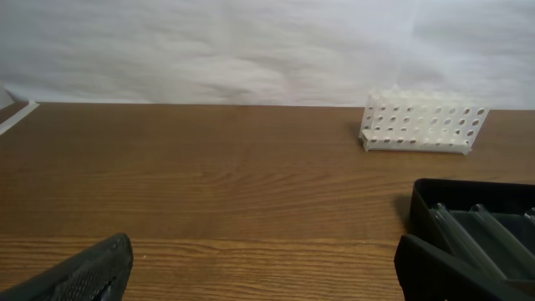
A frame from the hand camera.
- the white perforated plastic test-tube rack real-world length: 18.9cm
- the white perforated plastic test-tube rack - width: 9.9cm
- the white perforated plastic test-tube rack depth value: 44.3cm
